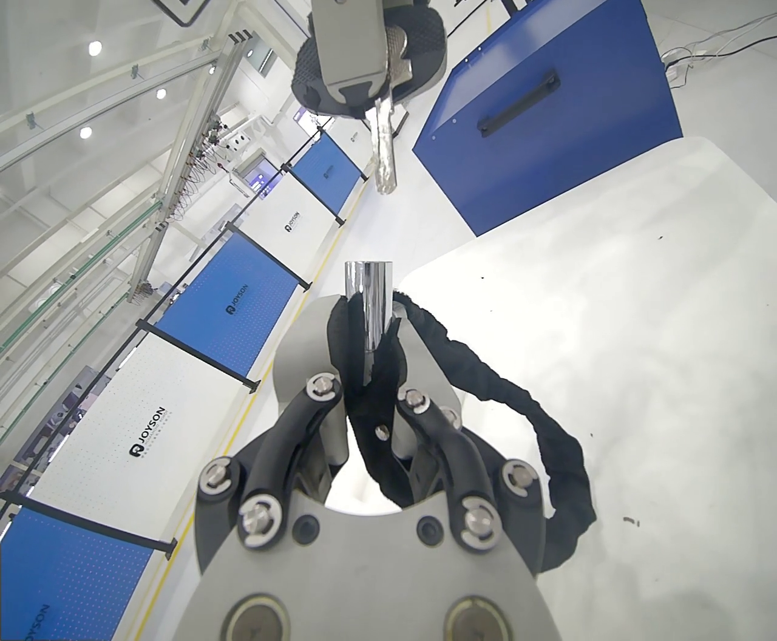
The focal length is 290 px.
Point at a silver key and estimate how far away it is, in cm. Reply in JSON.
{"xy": [383, 152], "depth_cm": 10.3}
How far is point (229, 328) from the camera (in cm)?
305.1
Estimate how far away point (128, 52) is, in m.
3.160
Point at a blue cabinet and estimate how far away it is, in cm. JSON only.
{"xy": [546, 103], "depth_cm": 47.0}
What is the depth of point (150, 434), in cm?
244.0
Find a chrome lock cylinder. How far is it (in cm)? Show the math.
Pixel: (368, 291)
Opposite edges: (368, 261), (368, 380)
Span in the image = 380 − 261 = 119 px
Real span ≈ 4.8 cm
Depth = focal length × real span / span in the image = 290 × 4.8 / 119 = 11.7 cm
